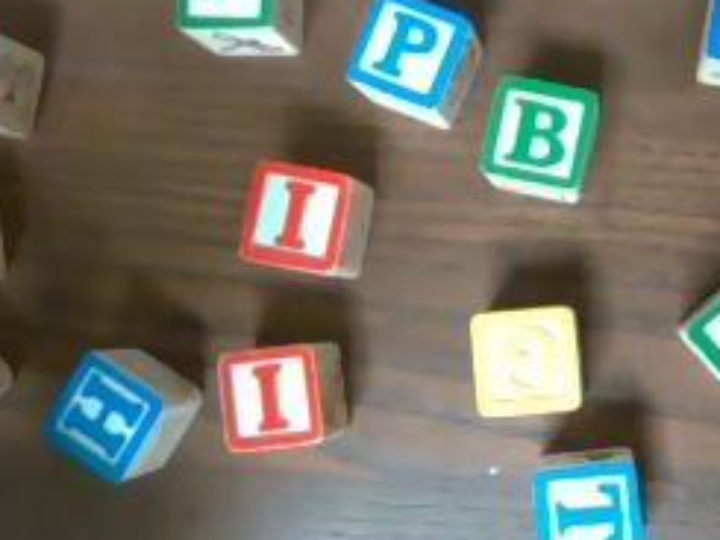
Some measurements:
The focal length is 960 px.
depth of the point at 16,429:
35 cm
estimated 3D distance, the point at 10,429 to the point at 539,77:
21 cm
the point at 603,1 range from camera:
30 cm
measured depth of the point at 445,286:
31 cm
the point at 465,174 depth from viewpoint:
31 cm
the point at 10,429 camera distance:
35 cm
